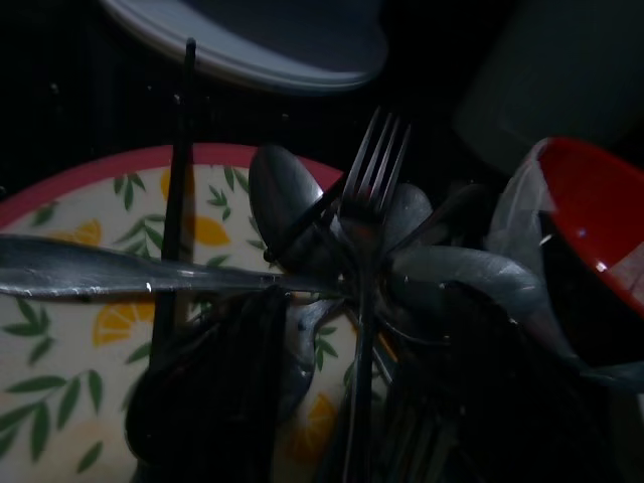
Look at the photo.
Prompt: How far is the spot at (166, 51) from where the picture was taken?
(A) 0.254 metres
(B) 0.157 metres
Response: (A) 0.254 metres

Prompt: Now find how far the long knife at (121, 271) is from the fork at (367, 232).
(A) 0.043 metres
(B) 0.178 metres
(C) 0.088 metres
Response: (C) 0.088 metres

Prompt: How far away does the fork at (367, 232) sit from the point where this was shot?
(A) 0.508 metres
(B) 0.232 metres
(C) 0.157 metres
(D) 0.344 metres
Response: (C) 0.157 metres

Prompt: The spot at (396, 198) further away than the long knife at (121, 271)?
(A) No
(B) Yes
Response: (B) Yes

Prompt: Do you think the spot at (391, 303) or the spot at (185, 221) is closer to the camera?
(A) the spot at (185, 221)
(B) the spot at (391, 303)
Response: (B) the spot at (391, 303)

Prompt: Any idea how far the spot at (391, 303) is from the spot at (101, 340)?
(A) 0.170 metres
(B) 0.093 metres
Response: (B) 0.093 metres

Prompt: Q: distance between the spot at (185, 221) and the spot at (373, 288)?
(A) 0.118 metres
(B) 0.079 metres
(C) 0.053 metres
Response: (B) 0.079 metres

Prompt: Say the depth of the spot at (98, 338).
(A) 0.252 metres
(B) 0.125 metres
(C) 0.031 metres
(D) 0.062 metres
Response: (B) 0.125 metres

